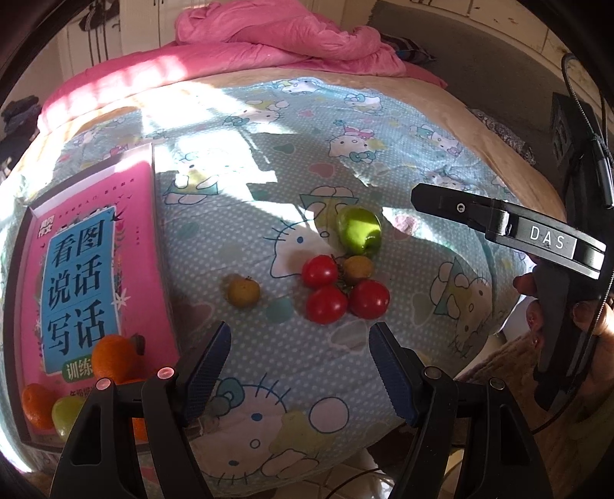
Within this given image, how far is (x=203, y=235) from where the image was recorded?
0.199m

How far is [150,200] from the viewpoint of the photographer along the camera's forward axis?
0.204 m

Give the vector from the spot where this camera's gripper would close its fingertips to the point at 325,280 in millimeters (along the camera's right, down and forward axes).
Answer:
(18, -21, 51)

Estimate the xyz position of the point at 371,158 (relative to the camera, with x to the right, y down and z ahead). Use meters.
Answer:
(0.095, -0.144, 0.296)

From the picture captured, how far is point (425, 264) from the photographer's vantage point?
21.0 cm

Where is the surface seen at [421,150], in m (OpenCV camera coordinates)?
(0.215, -0.201, 0.352)

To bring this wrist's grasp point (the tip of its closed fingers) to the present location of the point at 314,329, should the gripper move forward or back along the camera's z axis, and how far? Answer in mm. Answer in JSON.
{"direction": "forward", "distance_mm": 43}

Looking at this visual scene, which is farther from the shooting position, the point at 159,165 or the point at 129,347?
the point at 159,165

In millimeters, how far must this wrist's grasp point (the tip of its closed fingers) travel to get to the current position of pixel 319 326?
49

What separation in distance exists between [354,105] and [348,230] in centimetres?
39.3

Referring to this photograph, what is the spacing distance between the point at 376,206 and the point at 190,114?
0.353 metres

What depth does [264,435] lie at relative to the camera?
13.0 cm

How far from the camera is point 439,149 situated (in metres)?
0.361

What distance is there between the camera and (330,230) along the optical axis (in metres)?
0.225

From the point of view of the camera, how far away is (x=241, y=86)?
40.2 cm

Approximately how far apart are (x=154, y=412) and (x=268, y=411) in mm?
106

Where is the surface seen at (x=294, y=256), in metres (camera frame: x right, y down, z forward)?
(-0.007, -0.005, 0.206)

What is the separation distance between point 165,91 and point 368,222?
23.20 inches

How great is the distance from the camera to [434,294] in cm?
19.4

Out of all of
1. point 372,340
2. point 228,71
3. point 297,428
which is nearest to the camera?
point 372,340

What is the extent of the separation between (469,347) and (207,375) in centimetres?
23.5

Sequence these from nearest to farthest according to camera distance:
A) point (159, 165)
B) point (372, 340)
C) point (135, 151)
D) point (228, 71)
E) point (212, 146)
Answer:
point (372, 340) → point (135, 151) → point (159, 165) → point (212, 146) → point (228, 71)

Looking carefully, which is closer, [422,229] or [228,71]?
[422,229]

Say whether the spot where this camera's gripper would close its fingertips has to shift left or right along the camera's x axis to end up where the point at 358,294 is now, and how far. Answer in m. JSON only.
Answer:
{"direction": "right", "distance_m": 0.042}

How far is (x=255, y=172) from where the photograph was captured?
0.831 ft

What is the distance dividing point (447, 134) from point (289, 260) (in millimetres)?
491
